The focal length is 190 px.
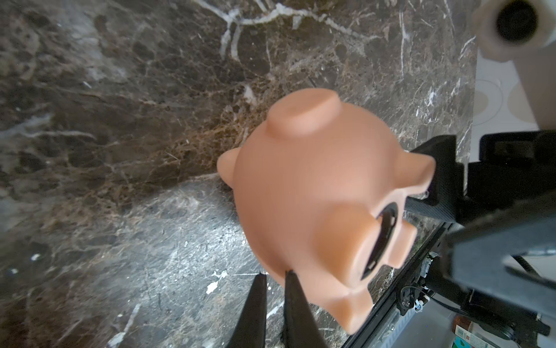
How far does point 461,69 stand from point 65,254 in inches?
22.76

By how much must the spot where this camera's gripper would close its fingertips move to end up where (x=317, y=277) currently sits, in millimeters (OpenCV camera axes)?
(18, -9, -13)

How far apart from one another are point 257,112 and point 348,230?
11.6 cm

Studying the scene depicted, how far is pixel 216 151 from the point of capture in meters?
0.145

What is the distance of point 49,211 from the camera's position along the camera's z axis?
10.3 cm

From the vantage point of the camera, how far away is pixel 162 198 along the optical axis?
131 millimetres

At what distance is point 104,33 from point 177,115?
0.050 meters

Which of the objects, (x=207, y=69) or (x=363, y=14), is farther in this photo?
(x=363, y=14)

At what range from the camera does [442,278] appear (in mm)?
356

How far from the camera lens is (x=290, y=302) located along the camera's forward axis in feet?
0.242

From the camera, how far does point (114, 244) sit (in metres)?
0.120

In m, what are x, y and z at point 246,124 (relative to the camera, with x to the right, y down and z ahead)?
(-0.022, -0.037, 0.155)

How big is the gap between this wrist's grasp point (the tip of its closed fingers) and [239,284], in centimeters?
9.4

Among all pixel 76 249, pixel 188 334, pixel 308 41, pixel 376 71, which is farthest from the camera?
pixel 376 71

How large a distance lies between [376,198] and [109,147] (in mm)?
144

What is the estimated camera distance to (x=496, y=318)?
284 millimetres

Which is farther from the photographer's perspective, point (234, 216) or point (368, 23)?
point (368, 23)

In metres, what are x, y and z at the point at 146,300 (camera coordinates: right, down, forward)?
(-0.089, 0.082, 0.134)

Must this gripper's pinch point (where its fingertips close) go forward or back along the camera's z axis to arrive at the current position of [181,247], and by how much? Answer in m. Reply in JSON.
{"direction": "forward", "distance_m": 0.047}

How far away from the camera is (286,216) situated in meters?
0.081

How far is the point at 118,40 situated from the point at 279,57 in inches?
4.24

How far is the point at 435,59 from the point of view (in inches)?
12.04

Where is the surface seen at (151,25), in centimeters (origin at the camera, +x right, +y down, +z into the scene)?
(-7.3, -8.2, 11.4)

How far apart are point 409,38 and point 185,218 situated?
336 mm

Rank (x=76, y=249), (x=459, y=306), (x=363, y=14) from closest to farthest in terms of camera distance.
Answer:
(x=76, y=249), (x=363, y=14), (x=459, y=306)

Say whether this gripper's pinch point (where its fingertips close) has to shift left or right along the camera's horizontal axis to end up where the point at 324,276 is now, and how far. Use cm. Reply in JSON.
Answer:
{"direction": "right", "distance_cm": 2.0}
